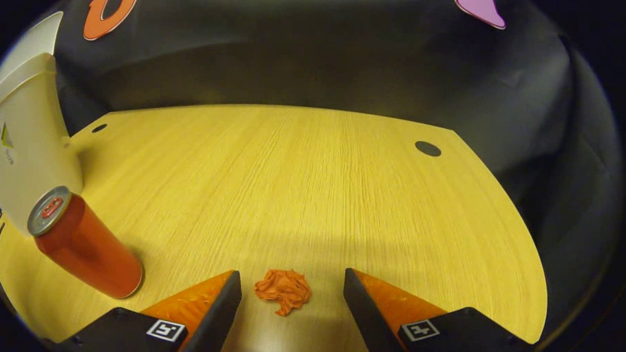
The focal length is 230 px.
- Could you estimate how much farther pixel column 214, row 110 is from the camera than pixel column 256, row 312? I need it in inches. A rough figure will do.
- 13 in.
- Depth estimate for pixel column 285, row 179, please. I need it in inches. A rough figure will do.
- 11 in.
- How far away does the desk at column 299, row 174 sit from the point where this was shot? I need it in inches. A rough figure will do.
- 12 in.
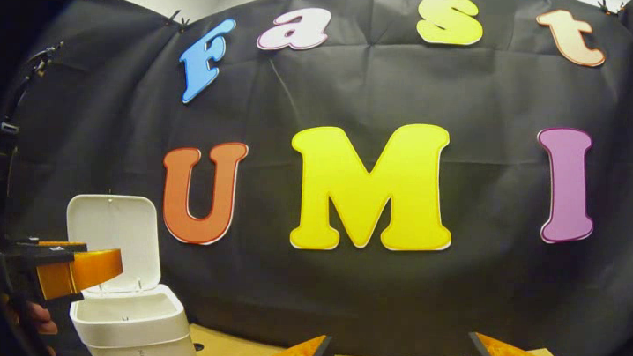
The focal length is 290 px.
- Depth estimate for pixel column 480, row 266, please. I need it in inches. A rough figure will do.
- 20 in.
- How far away does pixel column 353, row 55 sit from the point where this was shot? I need it in inches. A rough figure will do.
- 28 in.
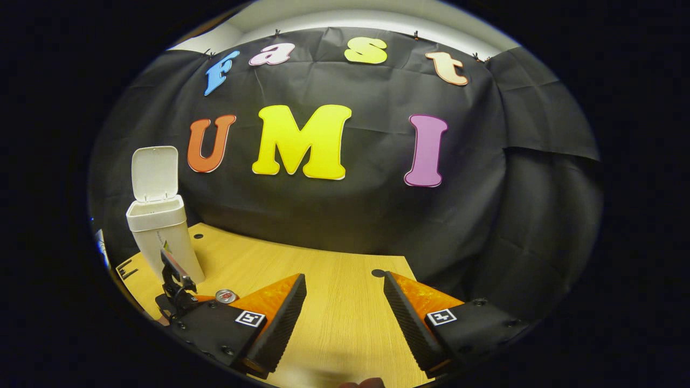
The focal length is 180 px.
- Depth estimate for pixel column 204, row 158, please. I need it in inches. A rough figure will do.
- 23 in.
- How far away does pixel column 213, row 252 sit from the point where this was shot? I need it in inches. A rough figure will do.
- 21 in.
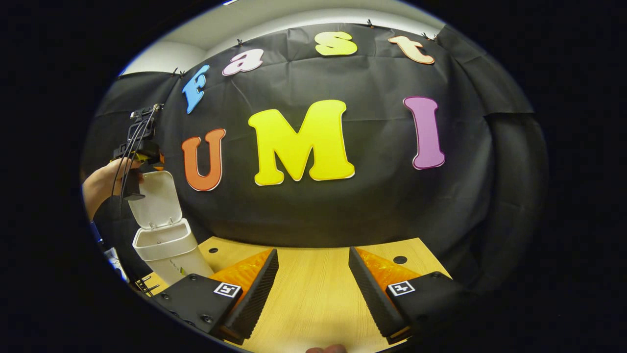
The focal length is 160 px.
- Depth estimate for pixel column 308, row 128, please. I need it in inches. A rough figure will do.
- 20 in.
- How far away does pixel column 243, row 243 sit from the point where this was shot? I need it in inches. A rough figure will do.
- 27 in.
